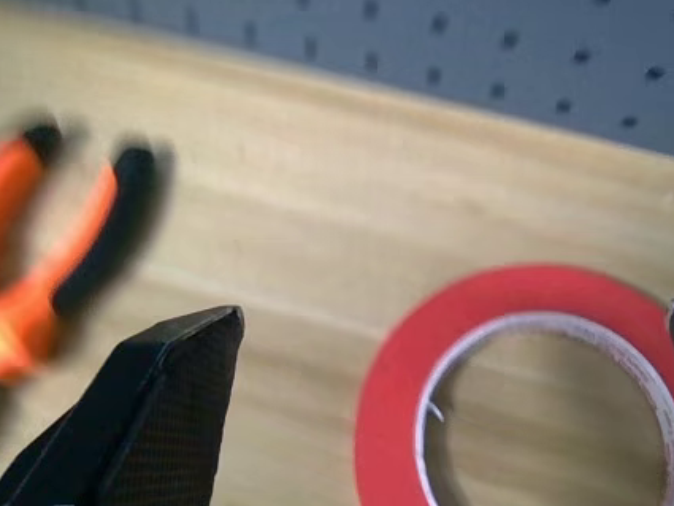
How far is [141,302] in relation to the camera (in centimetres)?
20.6

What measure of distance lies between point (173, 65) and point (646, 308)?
7.73 inches

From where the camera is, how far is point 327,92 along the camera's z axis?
244mm

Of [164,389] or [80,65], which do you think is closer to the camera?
[164,389]

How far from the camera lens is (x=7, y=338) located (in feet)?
0.638

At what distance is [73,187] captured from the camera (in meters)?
0.230

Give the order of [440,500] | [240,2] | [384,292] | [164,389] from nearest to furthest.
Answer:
[164,389], [440,500], [384,292], [240,2]

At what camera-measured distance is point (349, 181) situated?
0.224m

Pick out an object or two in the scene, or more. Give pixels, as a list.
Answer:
- red tape ring (544, 459)

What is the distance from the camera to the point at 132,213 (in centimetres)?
22.0

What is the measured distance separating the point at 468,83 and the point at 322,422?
13.8 cm

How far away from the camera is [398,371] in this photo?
0.188m

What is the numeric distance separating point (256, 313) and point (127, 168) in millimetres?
71

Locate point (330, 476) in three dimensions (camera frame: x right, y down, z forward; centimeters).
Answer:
(-0.2, 6.3, 17.5)

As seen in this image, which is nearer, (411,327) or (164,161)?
(411,327)

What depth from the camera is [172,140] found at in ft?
0.781

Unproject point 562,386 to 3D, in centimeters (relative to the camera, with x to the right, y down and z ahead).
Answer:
(6.8, 4.0, 18.2)

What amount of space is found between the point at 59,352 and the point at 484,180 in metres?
0.150
